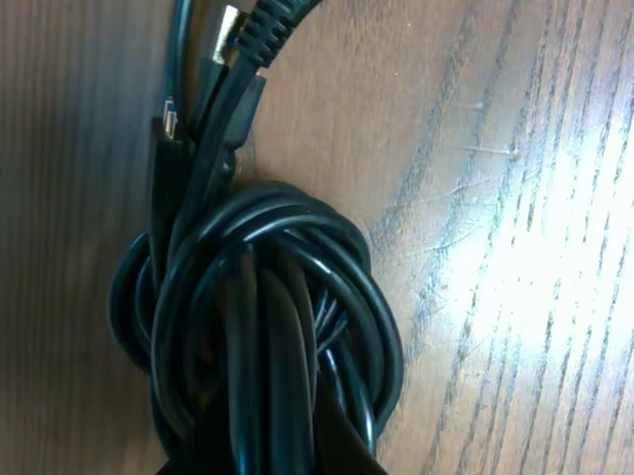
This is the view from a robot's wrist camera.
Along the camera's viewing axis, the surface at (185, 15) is 13.6 centimeters out.
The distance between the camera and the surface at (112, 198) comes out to 15.2 centimeters.
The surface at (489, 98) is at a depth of 14.2 centimeters.
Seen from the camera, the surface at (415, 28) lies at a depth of 14.0 centimeters.
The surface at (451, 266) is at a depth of 14.9 centimeters.
